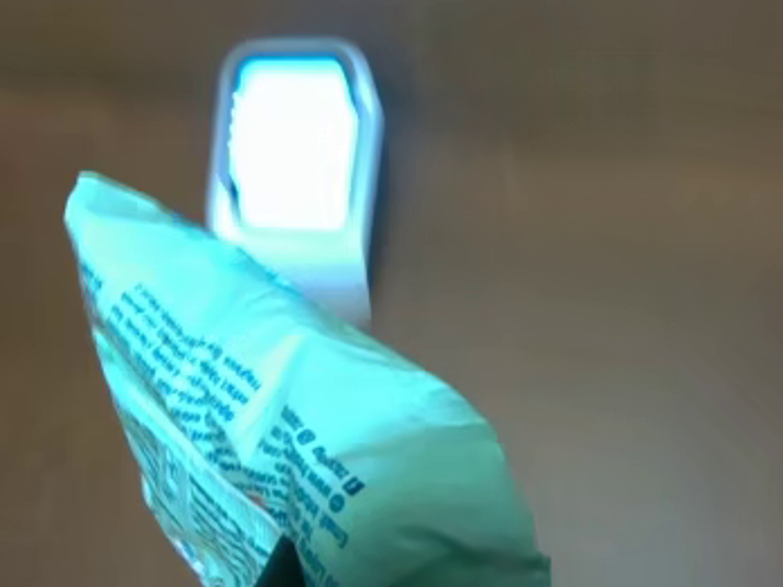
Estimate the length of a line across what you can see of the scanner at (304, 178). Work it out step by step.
True span ≈ 9.2 cm
Edges: (209, 172), (375, 184)
Span in pixels = sqrt((375 - 209)^2 + (184 - 172)^2) = 166 px
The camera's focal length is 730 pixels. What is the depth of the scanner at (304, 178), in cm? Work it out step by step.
Depth = focal length * true span / span in pixels = 730 * 9.2 / 166 = 40.5 cm
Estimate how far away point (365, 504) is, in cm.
7.7
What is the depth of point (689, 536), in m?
0.350
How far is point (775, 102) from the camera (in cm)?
43.5
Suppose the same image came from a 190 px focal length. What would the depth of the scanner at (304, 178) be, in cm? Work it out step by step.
Depth = focal length * true span / span in pixels = 190 * 9.2 / 166 = 10.5 cm
